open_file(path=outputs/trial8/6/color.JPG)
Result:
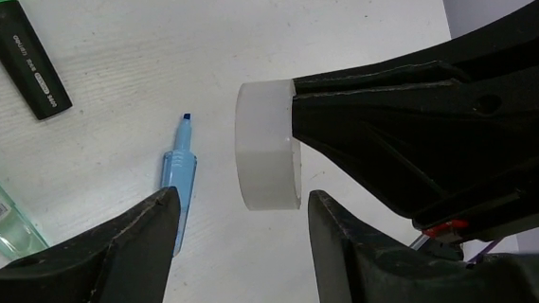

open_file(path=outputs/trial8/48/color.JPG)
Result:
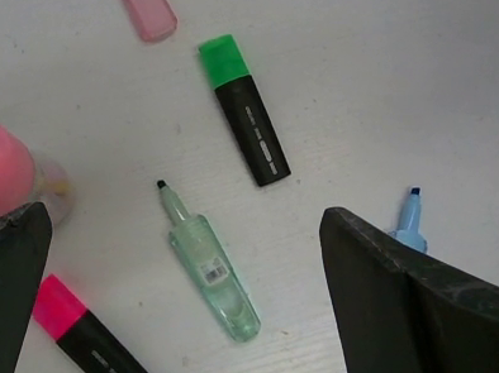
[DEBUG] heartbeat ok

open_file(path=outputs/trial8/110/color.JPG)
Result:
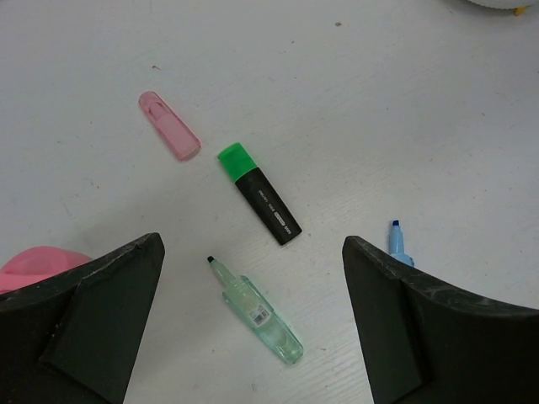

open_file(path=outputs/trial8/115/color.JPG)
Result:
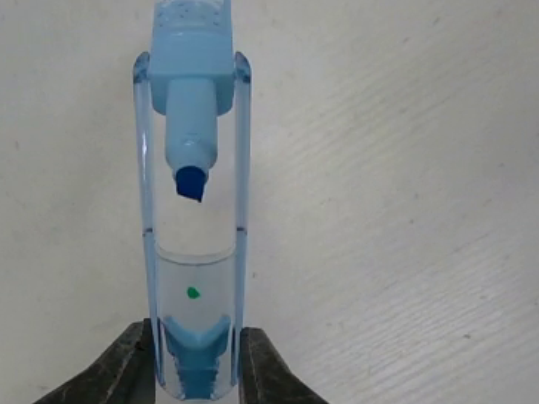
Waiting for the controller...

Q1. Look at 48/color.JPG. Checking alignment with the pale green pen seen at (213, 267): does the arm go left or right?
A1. Right, no doubt.

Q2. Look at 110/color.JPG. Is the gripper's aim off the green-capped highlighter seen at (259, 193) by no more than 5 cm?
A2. no

